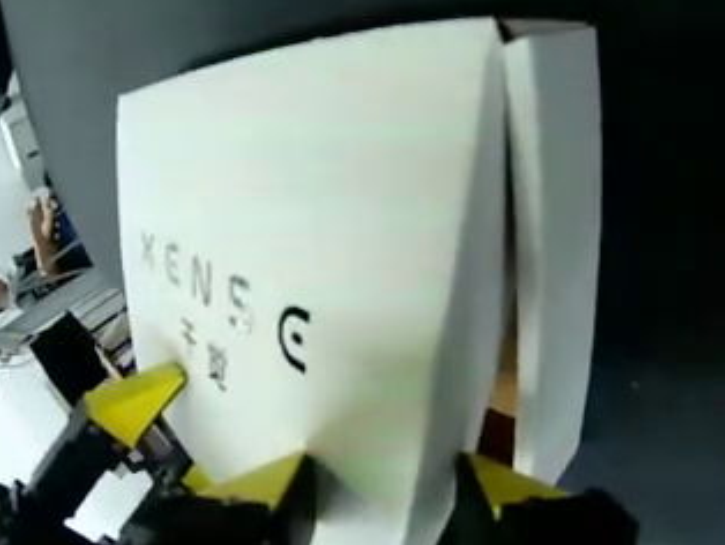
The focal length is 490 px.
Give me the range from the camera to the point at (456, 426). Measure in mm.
98 millimetres.

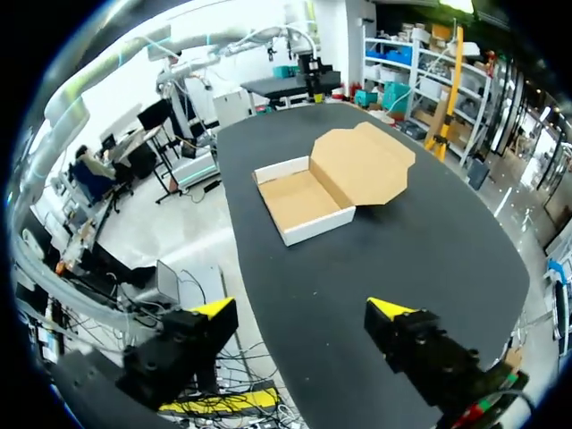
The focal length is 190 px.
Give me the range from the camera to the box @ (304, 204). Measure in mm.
400 millimetres.

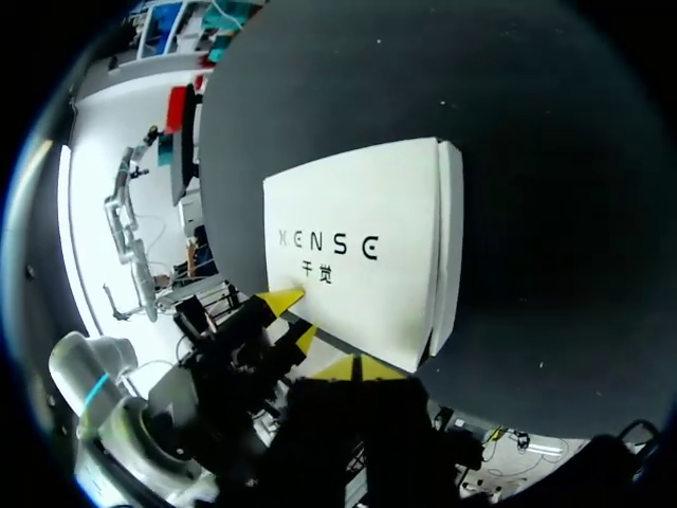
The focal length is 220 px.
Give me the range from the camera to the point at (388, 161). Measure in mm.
121 millimetres.

